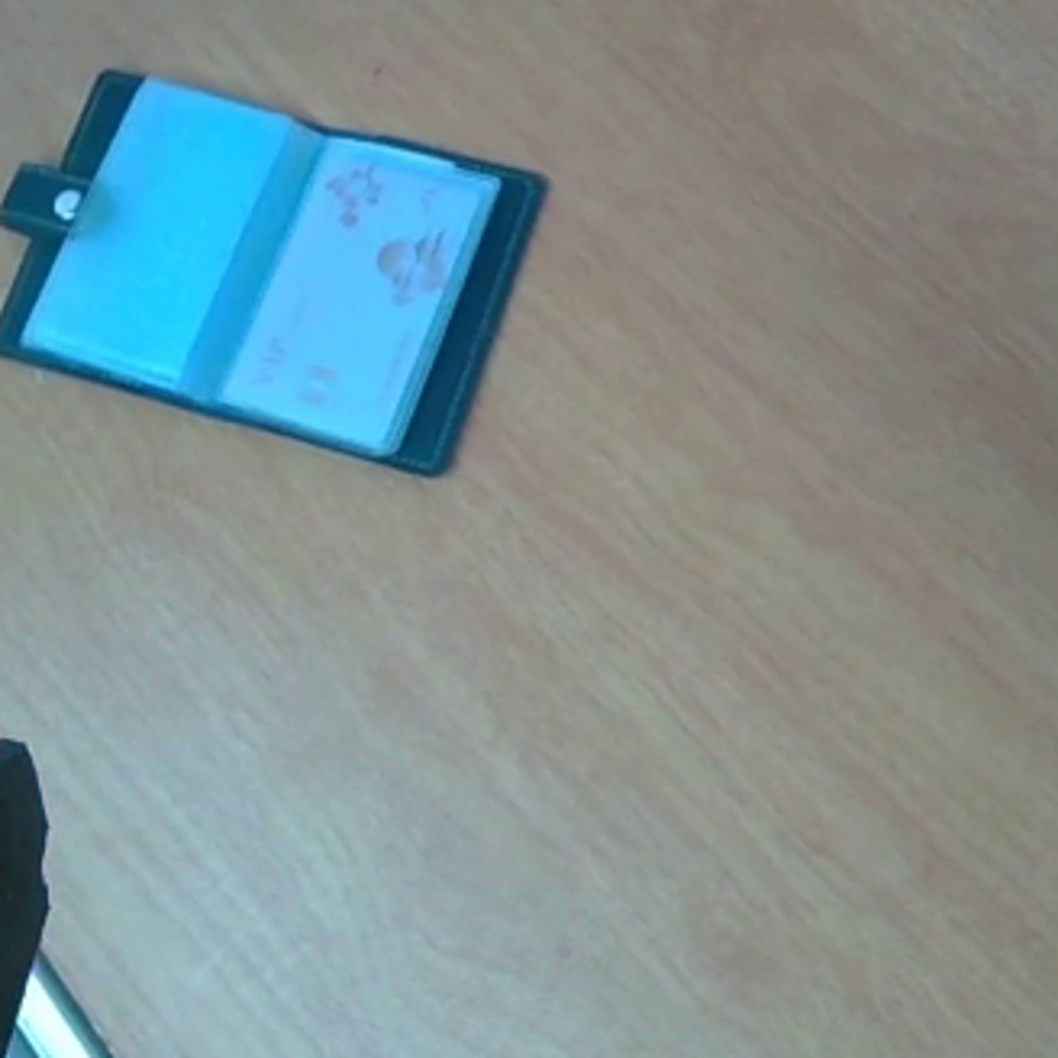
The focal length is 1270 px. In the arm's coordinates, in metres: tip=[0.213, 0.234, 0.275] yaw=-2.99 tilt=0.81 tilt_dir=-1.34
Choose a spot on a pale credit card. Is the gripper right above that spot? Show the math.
Pale credit card: at (340, 346)
Where the gripper would land: (705, 825)
Error right in the image ≈ -0.107 m
Error up in the image ≈ 0.137 m
Image right, in the arm's axes = (cos(yaw), sin(yaw)) = (cos(-2.99), sin(-2.99)) = (-0.989, -0.151)
Image up, in the arm's axes = (-sin(yaw), cos(yaw)) = (0.151, -0.989)
Move = error right × image right + error up × image up = -0.107 × (-0.989, -0.151) + 0.137 × (0.151, -0.989) = (0.127, -0.119) m
Target = tip + move = (0.213, 0.234) + (0.127, -0.119) = (0.340, 0.115) m
Distance to move = √(0.127² + (-0.119)²) = 0.174 m
Lined up (within 0.02 m)? 0.174 ≥ 0.02, so no
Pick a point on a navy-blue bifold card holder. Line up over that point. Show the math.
Navy-blue bifold card holder: at (253, 266)
Where the gripper would land: (705, 825)
Error right in the image ≈ -0.138 m
Error up in the image ≈ 0.165 m
Image right, in the arm's axes = (cos(yaw), sin(yaw)) = (cos(-2.99), sin(-2.99)) = (-0.989, -0.151)
Image up, in the arm's axes = (-sin(yaw), cos(yaw)) = (0.151, -0.989)
Move = error right × image right + error up × image up = -0.138 × (-0.989, -0.151) + 0.165 × (0.151, -0.989) = (0.161, -0.142) m
Target = tip + move = (0.213, 0.234) + (0.161, -0.142) = (0.374, 0.092) m
Distance to move = √(0.161² + (-0.142)²) = 0.215 m
Lined up before moving (within 0.02 m)? 0.215 ≥ 0.02, so no
